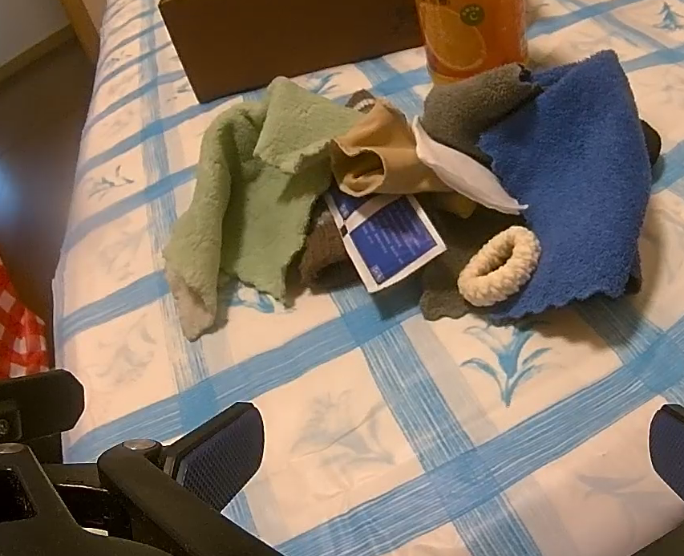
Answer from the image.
How far into the scene is the spot at [586, 418], counting from the camera?
Answer: That's 26.0 cm.
What's the z-distance of the spot at [57, 75] from the camera?
Answer: I'd estimate 250.0 cm.
How far is the spot at [465, 167] from the spot at [69, 99]?
Answer: Approximately 236.0 cm.
Give me the direct distance from the spot at [393, 418] to the spot at [57, 75].
Answer: About 279.8 cm, straight-line.
The spot at [465, 167]: more than 10 cm from the lens or not? Write 1 for yes and 0 for no.
Answer: 1
